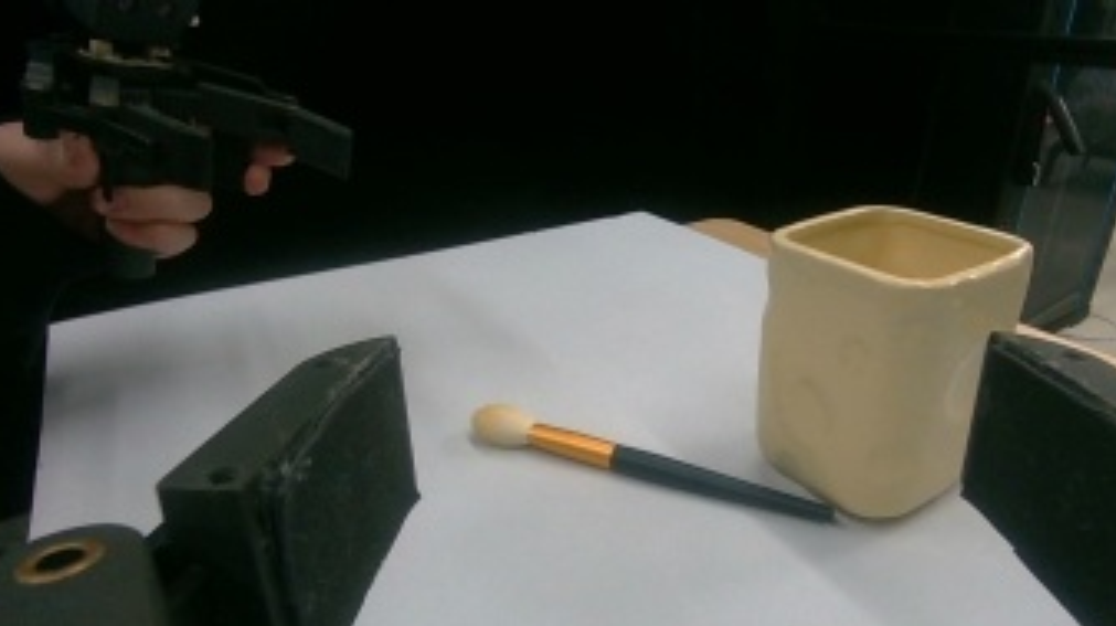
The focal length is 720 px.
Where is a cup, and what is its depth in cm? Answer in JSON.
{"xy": [899, 283], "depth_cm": 24.9}
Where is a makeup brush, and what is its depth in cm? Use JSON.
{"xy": [505, 425], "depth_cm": 35.5}
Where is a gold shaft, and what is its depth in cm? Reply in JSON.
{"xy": [574, 445], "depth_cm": 34.5}
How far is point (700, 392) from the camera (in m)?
0.409
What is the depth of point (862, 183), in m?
1.410
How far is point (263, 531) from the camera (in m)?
0.071
